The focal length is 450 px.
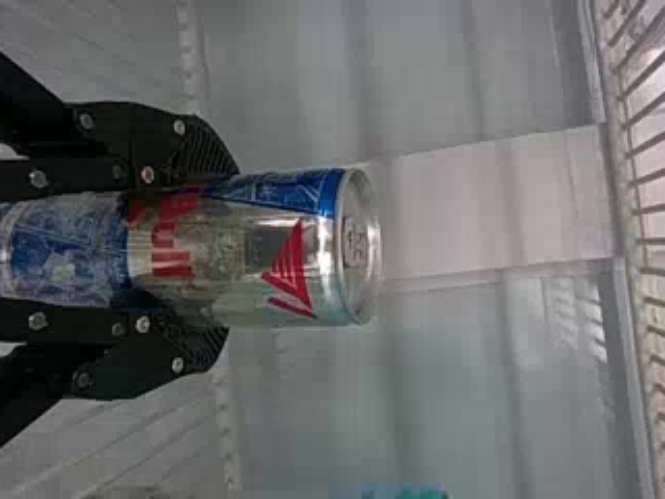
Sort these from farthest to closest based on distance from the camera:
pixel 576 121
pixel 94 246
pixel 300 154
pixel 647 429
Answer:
pixel 300 154
pixel 576 121
pixel 647 429
pixel 94 246

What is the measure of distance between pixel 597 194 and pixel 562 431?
0.16 meters

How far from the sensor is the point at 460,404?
0.31 metres

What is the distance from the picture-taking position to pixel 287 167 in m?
0.34

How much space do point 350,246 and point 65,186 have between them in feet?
0.25

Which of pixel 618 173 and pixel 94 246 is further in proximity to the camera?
pixel 618 173

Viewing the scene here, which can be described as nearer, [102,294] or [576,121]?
[102,294]

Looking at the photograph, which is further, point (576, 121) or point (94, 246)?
point (576, 121)

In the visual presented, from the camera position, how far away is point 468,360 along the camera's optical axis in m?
0.30

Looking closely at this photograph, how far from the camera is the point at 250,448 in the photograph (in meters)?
0.35

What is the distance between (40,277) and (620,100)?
0.29 meters

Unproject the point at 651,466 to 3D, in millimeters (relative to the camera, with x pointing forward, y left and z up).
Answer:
(246, -187, -128)

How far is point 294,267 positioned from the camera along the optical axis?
0.13m

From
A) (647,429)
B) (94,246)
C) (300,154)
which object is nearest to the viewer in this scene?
(94,246)

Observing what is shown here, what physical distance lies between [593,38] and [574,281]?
156 mm

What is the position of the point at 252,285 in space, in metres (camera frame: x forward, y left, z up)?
(0.132, 0.022, -0.010)

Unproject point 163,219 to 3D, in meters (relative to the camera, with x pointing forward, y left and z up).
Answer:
(0.140, 0.050, 0.009)

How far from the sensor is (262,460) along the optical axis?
0.35 m

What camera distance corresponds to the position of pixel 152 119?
5.69 inches

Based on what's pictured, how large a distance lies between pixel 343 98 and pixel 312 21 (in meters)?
0.06

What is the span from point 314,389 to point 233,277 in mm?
228

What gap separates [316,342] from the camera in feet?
1.10

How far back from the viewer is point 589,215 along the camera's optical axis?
264 millimetres
